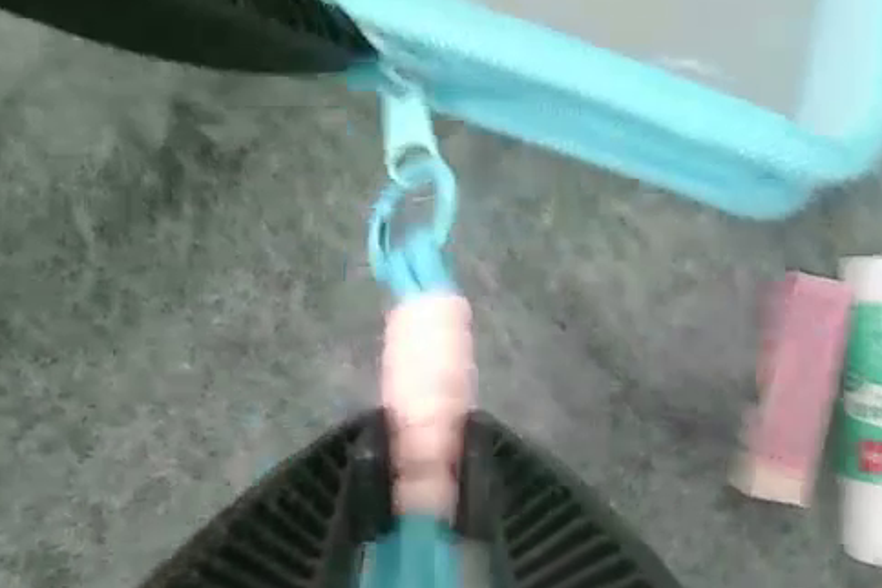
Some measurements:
Prompt: Which side edge of the image, right or left, would the pink eraser reach first if pushed sideways along the shortest route out?
Response: right

Prompt: To tow the pink eraser toward the nearer side edge of the picture, do you pull it right?
Response: yes

